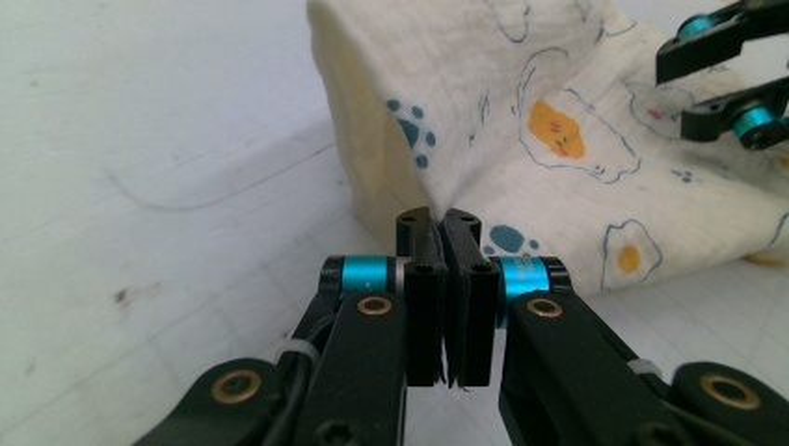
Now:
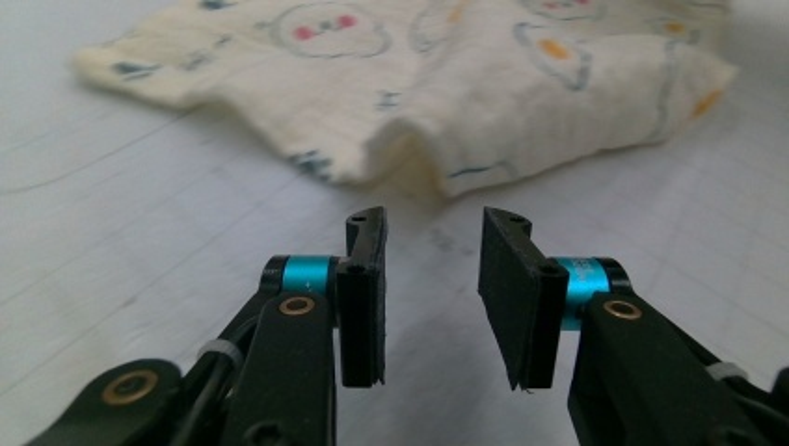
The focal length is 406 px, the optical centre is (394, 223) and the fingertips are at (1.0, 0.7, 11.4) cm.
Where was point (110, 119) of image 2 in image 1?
[258, 146]
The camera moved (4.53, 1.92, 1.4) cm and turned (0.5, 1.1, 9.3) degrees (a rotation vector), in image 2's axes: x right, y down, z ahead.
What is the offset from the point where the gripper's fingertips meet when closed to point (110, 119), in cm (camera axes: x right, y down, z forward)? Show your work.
Same point in image 1: (258, 146)
Lens distortion: small
With the camera's turn undone = (258, 146) rotated by (-0.5, -1.1, -9.3) degrees = (239, 173)
Disparity in x = 239 - 110 = 129 px
Pixels from centre = 239 - 394 = -155 px
Depth = (focal length * move right - pixels from centre * move ahead) / disparity = (406 * 4.53 - (-155) * 1.4) / 129 = (1839.18 - (-217)) / 129 = 2056.18 / 129 = 15.9 cm
Right of the camera: about -11.3 cm
Down from the camera: about -4.1 cm
Offset = (right, down, depth) - fingertips = (-11.3, -4.1, 15.9) - (1.0, 0.7, 11.4) = (-12.3, -4.8, 4.5) cm
Between the fingers? no
